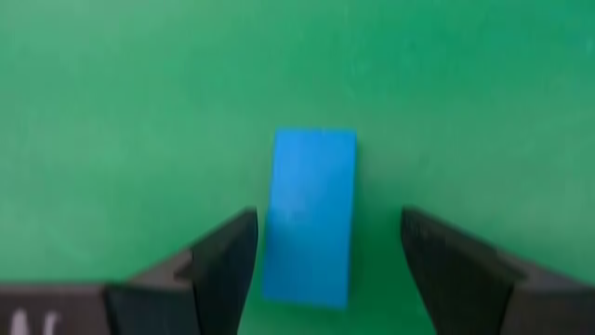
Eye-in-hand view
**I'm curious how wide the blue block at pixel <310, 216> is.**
2.9 centimeters

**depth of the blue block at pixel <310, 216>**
10.3 centimeters

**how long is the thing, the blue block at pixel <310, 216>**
5.9 centimeters

